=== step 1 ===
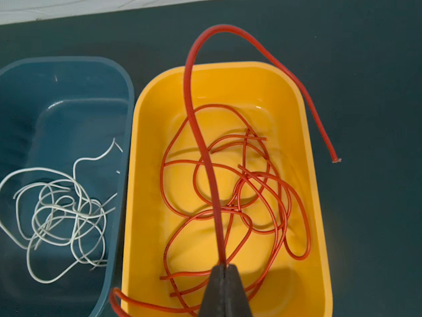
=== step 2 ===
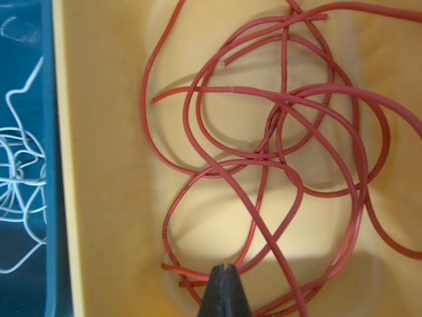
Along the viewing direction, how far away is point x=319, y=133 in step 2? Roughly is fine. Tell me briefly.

Depth: 5 inches.

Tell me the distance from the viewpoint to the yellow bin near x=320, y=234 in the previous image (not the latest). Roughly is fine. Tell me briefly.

7 inches.

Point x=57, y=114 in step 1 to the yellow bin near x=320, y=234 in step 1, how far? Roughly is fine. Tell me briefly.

Straight line: 13 inches.

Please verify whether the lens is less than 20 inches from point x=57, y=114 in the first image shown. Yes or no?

yes

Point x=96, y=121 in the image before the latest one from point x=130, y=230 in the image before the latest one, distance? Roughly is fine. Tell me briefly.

About 6 inches apart.

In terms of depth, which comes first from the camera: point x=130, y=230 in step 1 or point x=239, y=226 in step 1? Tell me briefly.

Point x=130, y=230 in step 1 is closer to the camera.

